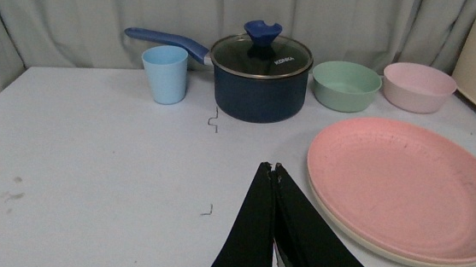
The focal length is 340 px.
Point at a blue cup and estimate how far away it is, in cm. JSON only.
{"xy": [169, 82], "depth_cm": 56.9}
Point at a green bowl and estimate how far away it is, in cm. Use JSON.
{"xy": [342, 76], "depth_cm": 65.1}
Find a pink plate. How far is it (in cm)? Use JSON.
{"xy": [402, 190], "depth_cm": 42.5}
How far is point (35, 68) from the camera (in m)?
0.706
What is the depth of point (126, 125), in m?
0.545
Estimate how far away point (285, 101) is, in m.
0.539
